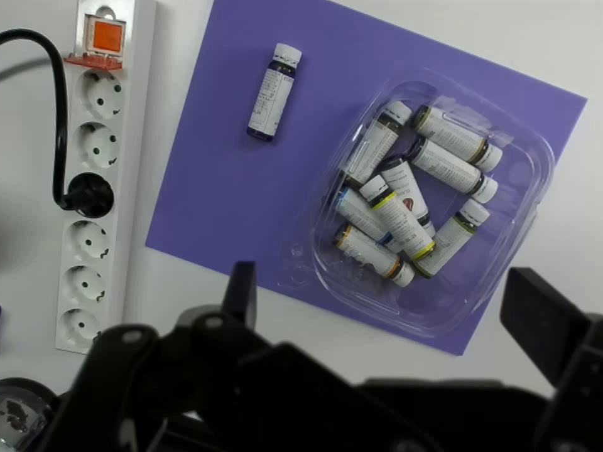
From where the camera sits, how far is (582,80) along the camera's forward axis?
393mm

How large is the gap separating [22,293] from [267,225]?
0.26 meters

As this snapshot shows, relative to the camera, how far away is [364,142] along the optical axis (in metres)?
0.39

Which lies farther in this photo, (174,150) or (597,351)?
(174,150)

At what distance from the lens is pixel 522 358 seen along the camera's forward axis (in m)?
0.46

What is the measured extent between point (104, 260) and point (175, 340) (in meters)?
0.33

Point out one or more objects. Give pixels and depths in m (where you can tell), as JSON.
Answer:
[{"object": "single bottle", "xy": [272, 94], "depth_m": 0.379}, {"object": "clear container", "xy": [456, 295]}, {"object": "purple mat", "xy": [211, 188], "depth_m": 0.423}, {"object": "white power strip", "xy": [102, 263], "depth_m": 0.408}]

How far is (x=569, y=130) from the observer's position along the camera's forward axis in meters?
0.40

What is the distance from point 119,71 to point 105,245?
152mm

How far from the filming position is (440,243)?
15.85 inches

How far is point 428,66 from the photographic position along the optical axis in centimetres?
39.3

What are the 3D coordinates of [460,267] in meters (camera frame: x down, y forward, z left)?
(0.039, 0.434, -0.149)

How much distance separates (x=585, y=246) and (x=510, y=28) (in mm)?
207

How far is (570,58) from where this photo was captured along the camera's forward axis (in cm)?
38.9

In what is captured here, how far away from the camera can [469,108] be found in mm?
400

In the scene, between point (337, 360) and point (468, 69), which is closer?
point (468, 69)

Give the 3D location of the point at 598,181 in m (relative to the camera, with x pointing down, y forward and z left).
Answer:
(-0.040, 0.413, -0.263)

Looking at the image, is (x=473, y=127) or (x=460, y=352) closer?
(x=473, y=127)
